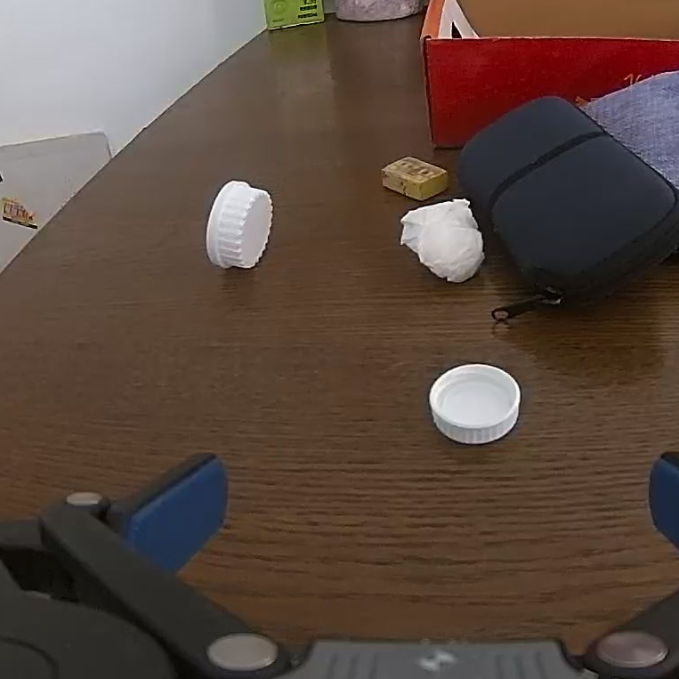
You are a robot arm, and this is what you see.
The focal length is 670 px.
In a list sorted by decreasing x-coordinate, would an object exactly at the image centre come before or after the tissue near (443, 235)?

After.

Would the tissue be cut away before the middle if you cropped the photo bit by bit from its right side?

Yes.

